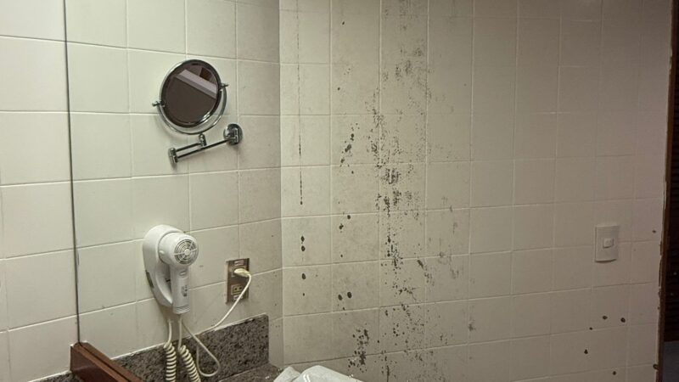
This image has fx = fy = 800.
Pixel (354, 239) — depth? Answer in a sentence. Along the camera's viewing axis, pixel (354, 239) is 7.4 feet out.
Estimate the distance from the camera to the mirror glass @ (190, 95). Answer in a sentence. From where the picture was taken, the mirror glass @ (190, 95) is about 6.2 feet away.
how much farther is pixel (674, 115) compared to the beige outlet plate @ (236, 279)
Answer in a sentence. Pixel (674, 115) is more remote from the camera than the beige outlet plate @ (236, 279) by 1.0 feet.
